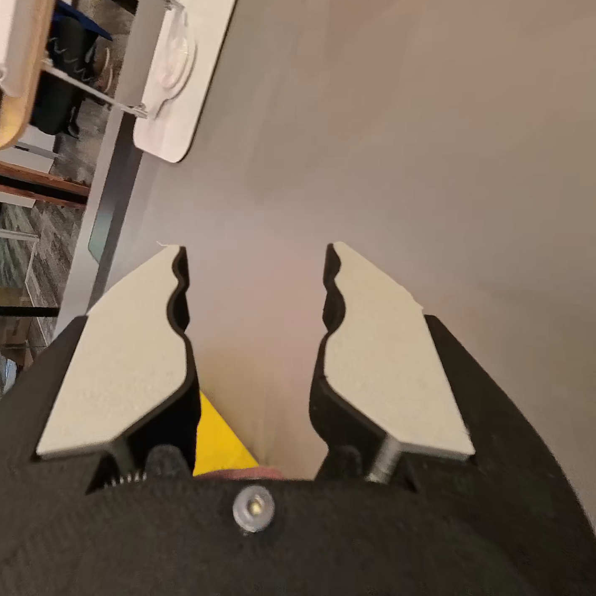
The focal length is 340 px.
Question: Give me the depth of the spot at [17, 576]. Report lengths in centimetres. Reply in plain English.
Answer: In camera coordinates, the spot at [17, 576] has a depth of 4.1cm.

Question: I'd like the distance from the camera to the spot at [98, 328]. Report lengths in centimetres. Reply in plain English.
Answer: The z-distance from the camera to the spot at [98, 328] is 8.1cm.

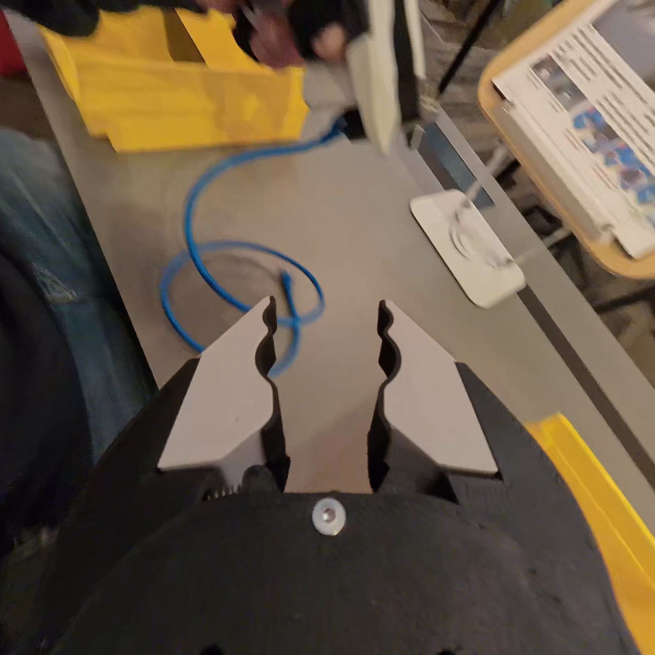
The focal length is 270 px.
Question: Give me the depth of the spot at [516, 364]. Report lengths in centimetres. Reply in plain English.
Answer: In camera coordinates, the spot at [516, 364] has a depth of 44.0cm.

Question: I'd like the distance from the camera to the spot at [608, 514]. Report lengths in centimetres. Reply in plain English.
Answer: The z-distance from the camera to the spot at [608, 514] is 28.4cm.

